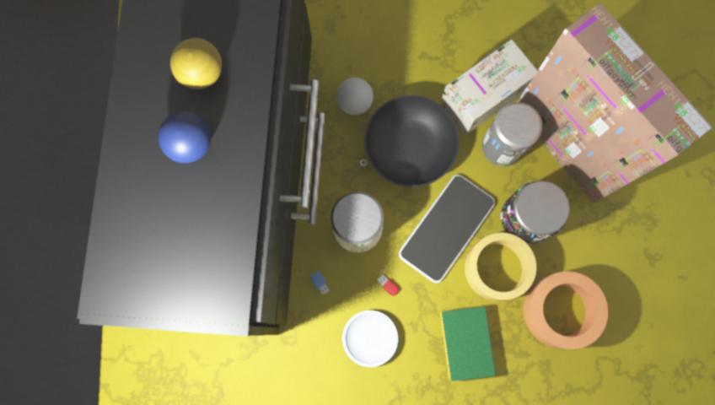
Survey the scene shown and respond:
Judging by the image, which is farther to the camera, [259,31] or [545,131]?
[545,131]

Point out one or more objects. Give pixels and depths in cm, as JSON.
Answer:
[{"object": "bowl", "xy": [370, 338], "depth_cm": 104.8}, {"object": "can", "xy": [357, 221], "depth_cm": 97.3}, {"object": "ball", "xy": [196, 63], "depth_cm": 77.5}]

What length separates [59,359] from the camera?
1.765m

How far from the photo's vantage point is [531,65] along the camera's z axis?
3.435ft

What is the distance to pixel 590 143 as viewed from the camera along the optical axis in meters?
0.958

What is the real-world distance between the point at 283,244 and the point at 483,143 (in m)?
0.356

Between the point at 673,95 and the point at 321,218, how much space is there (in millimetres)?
523

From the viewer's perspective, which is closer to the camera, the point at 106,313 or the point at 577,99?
the point at 106,313

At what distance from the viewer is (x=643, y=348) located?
104.5 cm

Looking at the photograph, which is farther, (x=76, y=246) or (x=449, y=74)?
(x=76, y=246)

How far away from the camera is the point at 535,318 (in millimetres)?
1008

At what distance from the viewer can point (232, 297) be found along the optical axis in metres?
0.782

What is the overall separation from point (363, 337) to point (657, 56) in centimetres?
64.4

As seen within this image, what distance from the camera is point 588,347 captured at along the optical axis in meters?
1.046

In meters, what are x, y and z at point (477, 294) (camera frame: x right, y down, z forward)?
(0.181, 0.138, 1.062)

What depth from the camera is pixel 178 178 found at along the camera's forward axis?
80.7 cm

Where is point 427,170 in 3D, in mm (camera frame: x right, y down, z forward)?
(109, -50, 1089)

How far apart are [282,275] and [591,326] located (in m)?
0.446
